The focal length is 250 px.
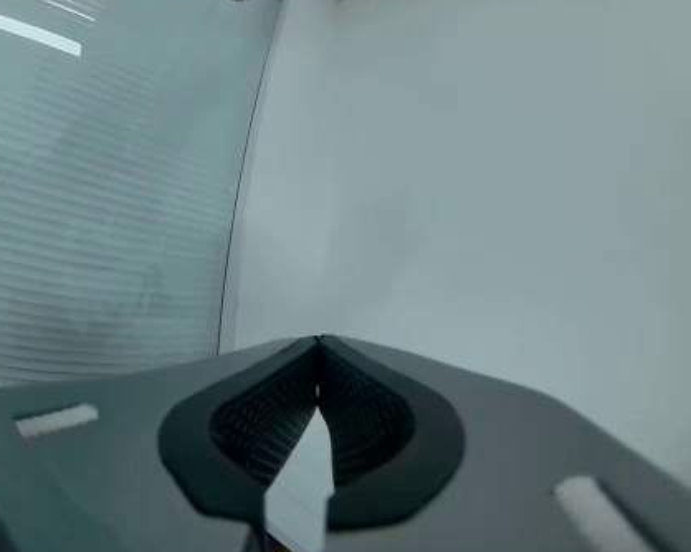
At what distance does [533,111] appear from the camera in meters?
0.406

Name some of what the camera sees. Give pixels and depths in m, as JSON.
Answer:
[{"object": "ribbed panel", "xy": [111, 232], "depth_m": 0.422}]

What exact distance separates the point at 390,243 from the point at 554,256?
0.356 m

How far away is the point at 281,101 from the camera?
0.650 m

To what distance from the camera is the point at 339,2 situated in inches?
28.97

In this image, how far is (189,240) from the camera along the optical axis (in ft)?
1.825

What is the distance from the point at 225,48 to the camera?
51.1cm

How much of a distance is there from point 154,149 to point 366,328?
69.2cm

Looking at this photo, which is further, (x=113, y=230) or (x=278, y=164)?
(x=278, y=164)

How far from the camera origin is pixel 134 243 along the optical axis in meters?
0.464

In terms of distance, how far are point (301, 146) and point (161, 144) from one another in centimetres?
41.5

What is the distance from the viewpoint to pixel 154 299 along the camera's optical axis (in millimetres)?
512

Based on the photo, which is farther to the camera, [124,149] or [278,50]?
[278,50]

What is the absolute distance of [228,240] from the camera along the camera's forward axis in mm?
632

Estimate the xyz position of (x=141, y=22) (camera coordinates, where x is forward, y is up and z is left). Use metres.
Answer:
(0.318, 0.648, 0.552)

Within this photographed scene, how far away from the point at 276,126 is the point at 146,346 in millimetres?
705

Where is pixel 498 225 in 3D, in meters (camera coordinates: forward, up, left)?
(0.473, 0.093, -0.320)

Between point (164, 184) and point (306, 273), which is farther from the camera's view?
point (306, 273)
